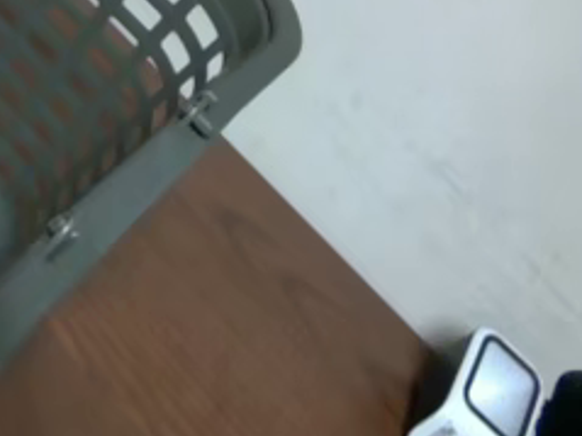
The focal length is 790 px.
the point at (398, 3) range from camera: 0.724 meters.
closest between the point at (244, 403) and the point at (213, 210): The point at (244, 403).
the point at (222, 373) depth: 0.639 meters.
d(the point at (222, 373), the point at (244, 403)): 0.028 meters.
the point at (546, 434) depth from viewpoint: 0.105 meters.
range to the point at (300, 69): 0.777 meters.
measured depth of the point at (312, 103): 0.790 meters.
